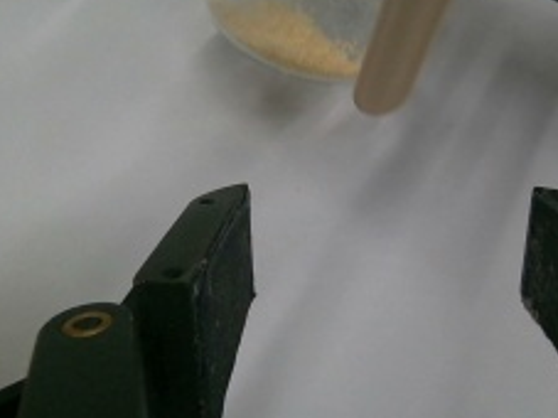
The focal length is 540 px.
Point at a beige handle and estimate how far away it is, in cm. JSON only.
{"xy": [396, 35], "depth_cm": 14.2}
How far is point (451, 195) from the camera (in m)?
0.225
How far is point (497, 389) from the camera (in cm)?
18.9
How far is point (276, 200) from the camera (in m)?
0.197
